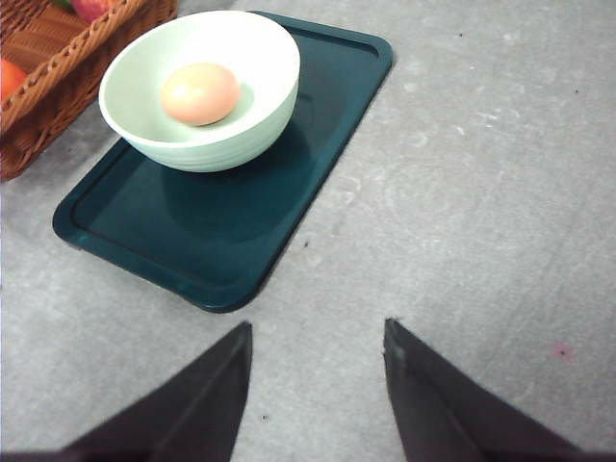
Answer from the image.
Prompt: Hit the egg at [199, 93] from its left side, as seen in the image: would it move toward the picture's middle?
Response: yes

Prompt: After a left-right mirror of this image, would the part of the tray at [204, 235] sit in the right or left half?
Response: right

